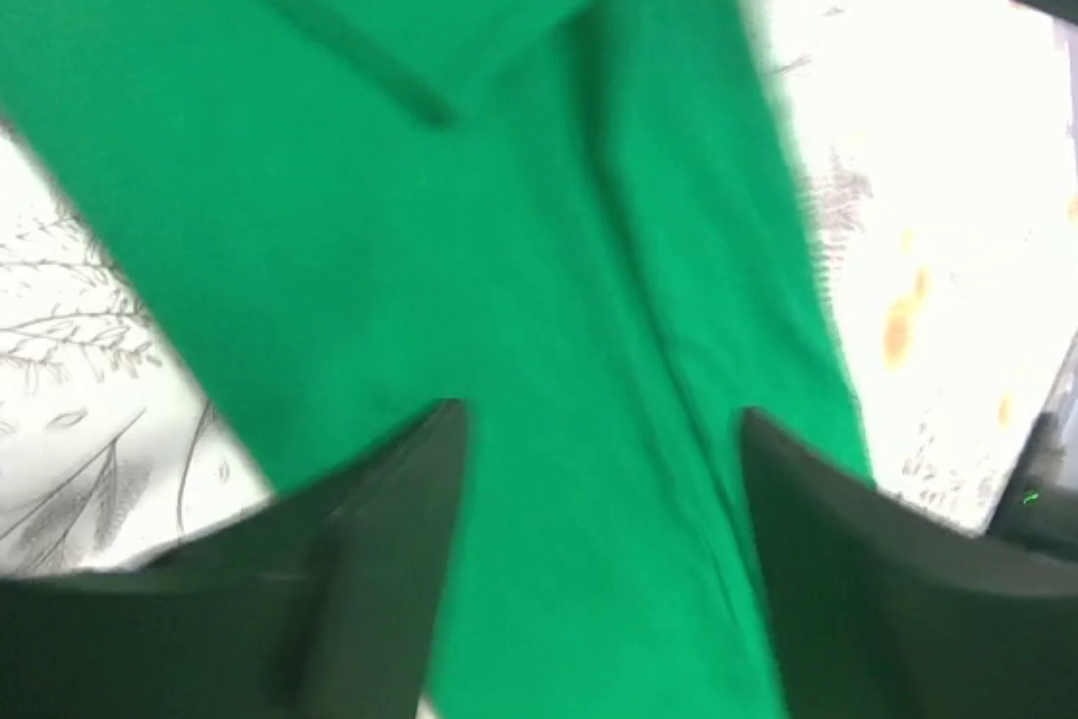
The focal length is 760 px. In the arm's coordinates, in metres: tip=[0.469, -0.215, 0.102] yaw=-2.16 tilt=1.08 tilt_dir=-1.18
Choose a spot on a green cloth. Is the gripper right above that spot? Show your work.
Green cloth: pixel (414, 132)
Going straight down, the gripper lands at: (401, 385)
Gap right in the image ≈ 0.003 m
Gap up in the image ≈ 0.066 m
Image right, in the arm's axes = (cos(yaw), sin(yaw)) = (cos(-2.16), sin(-2.16)) = (-0.556, -0.831)
Image up, in the arm's axes = (-sin(yaw), cos(yaw)) = (0.831, -0.556)
Move = gap right × image right + gap up × image up = 0.003 × (-0.556, -0.831) + 0.066 × (0.831, -0.556) = (0.053, -0.039) m
Goal = tip + move = (0.469, -0.215) + (0.053, -0.039) = (0.522, -0.254) m
Distance to move = √(0.053² + (-0.039)²) = 0.066 m
Lined up (within 0.02 m)? 0.066 ≥ 0.02, so no
